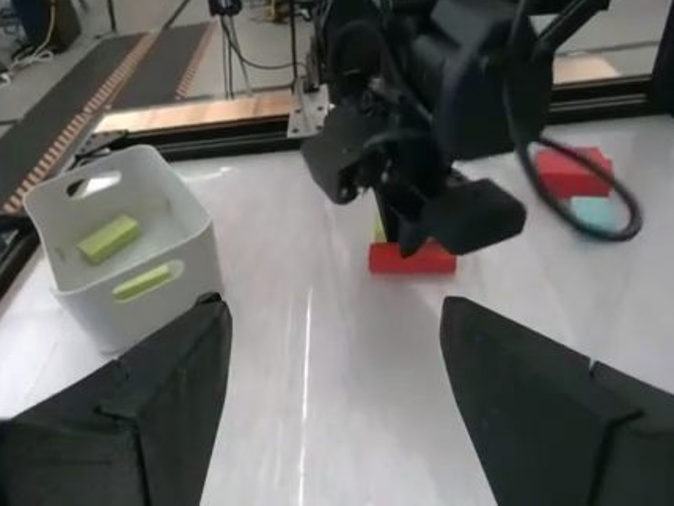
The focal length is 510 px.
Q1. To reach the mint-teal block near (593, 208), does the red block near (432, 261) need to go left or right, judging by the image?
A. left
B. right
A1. B. right

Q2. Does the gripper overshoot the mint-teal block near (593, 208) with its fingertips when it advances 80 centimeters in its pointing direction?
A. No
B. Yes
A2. B. Yes

